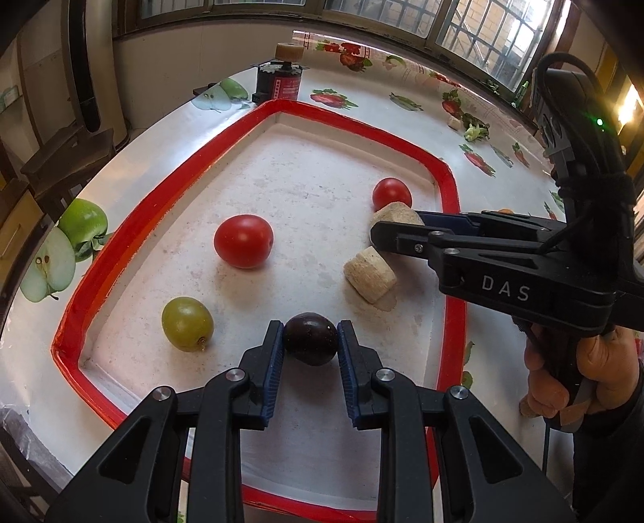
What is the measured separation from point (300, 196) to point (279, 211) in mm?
24

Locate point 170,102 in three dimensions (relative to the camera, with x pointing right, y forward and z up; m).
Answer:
(-0.963, 1.245, 1.115)

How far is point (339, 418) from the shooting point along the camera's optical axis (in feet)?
0.368

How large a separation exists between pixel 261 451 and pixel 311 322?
73mm

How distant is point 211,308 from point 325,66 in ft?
1.844

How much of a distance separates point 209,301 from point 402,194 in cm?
15.4

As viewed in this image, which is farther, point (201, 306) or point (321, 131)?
point (321, 131)

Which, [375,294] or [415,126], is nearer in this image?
[375,294]

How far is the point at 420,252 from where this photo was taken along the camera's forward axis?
12.9cm

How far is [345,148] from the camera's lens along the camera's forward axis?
0.793 feet

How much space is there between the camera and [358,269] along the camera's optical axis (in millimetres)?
140

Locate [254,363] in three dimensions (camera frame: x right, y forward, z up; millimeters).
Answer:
(-20, 85, -37)

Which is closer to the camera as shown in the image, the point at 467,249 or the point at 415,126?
the point at 467,249

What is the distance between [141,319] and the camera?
11.7 cm

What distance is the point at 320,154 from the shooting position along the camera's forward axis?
0.742ft

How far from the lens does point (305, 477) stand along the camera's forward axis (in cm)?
9.2

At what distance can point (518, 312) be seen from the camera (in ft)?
0.217

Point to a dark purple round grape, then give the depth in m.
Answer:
(310,339), 0.109 m
